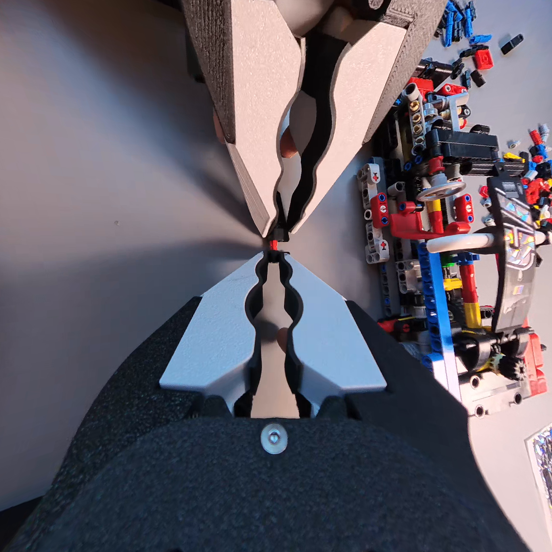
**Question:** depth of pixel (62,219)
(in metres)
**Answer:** 0.126

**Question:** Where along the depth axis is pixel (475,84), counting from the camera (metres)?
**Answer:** 0.222

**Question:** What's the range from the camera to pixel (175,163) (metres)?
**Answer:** 0.144

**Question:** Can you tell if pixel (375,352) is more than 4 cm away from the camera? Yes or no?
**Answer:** yes

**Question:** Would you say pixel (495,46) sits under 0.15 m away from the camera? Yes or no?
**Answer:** no

